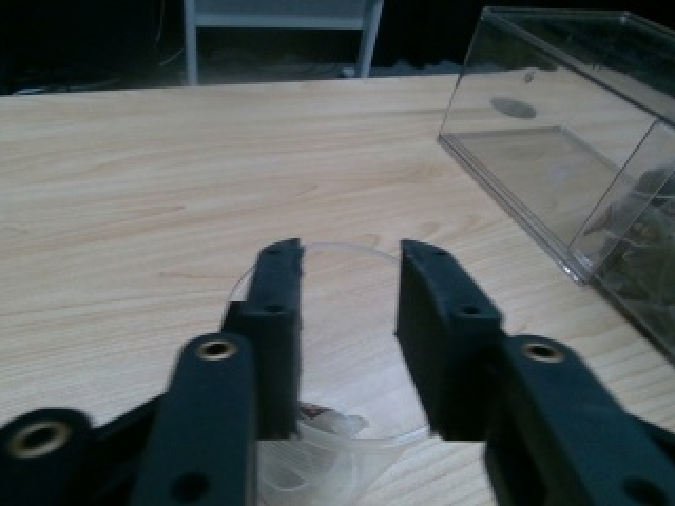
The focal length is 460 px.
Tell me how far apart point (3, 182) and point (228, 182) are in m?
0.145

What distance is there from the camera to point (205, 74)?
1734 mm

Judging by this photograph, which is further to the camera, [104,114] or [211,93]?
[211,93]

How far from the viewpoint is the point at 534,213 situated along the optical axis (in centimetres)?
32.9

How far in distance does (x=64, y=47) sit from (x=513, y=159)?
1.492 metres

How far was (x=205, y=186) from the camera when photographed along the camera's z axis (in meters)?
0.311

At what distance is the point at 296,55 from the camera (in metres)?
1.952

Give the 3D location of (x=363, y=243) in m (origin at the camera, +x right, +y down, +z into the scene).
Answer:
(0.016, -0.006, 0.298)

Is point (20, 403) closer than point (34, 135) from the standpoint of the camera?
Yes

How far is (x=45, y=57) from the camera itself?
1356 mm

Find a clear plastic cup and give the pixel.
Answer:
(334, 422)

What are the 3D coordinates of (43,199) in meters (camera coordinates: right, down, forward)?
(-0.186, -0.034, 0.274)

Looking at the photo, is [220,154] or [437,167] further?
[437,167]

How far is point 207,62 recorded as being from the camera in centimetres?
181.7

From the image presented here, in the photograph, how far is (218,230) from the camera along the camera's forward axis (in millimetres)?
282

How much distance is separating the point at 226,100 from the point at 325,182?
0.142m

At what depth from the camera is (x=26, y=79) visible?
4.626 ft

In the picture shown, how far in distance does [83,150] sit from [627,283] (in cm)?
37.1
